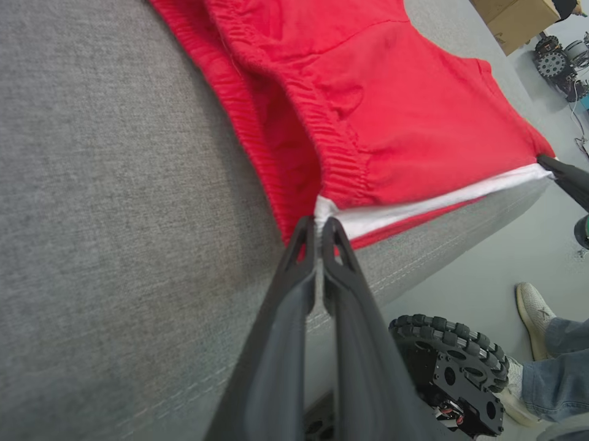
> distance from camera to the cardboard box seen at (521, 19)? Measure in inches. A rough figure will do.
38
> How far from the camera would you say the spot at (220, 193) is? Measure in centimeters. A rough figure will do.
14
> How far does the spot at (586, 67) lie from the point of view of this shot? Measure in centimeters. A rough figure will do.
202
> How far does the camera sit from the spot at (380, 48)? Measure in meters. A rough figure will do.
0.21
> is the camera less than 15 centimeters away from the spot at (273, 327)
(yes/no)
yes
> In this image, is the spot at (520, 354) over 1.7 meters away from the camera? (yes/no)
no
